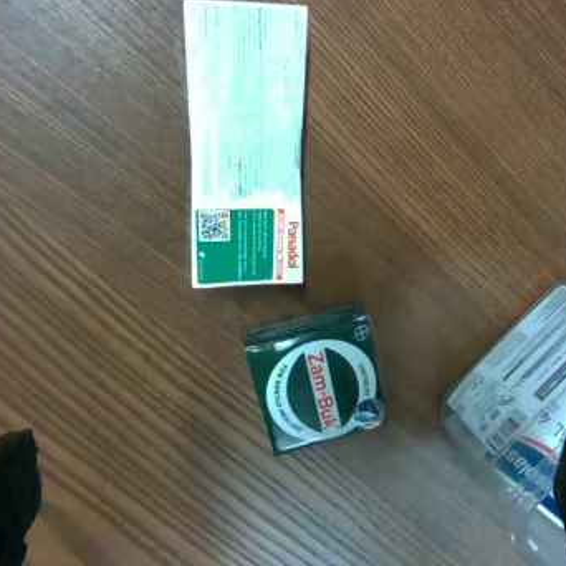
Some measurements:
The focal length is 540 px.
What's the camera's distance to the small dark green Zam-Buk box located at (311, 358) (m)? It's 0.258 meters away.
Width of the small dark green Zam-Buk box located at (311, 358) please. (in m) Something like 0.061 meters.
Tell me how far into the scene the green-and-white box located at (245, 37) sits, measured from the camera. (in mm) Its depth is about 219 millimeters.
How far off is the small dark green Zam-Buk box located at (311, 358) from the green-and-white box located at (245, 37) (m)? I get 0.146 meters.
